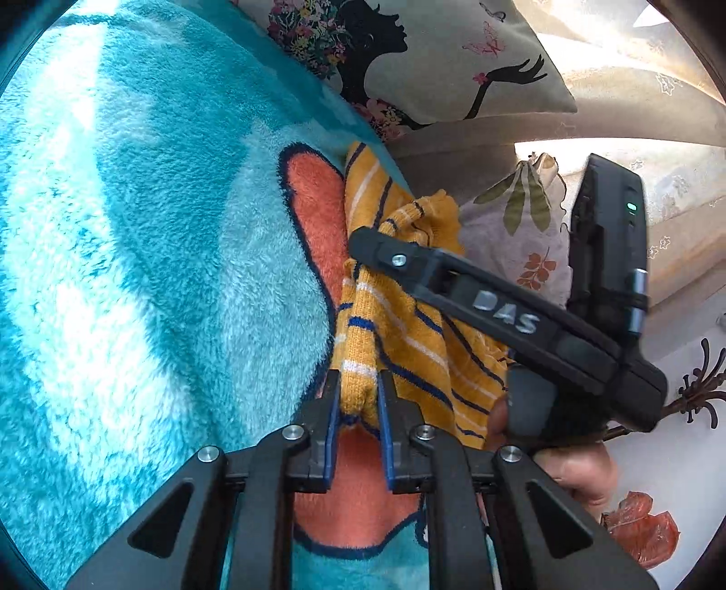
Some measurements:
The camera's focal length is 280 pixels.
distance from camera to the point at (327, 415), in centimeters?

Along the camera's viewing axis, the point at (327, 415) is 8.8 cm out.

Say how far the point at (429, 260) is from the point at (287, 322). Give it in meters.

The distance separating the point at (429, 260) and the point at (287, 322) is roughly 0.075 m.

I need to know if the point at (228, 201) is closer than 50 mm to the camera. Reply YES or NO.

NO

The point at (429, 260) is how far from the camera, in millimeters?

Seen from the camera, the point at (429, 260) lies at a depth of 91 mm.

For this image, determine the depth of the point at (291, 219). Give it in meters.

The distance from the camera to the point at (291, 219) is 0.157 m.

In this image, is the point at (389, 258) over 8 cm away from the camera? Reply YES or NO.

YES

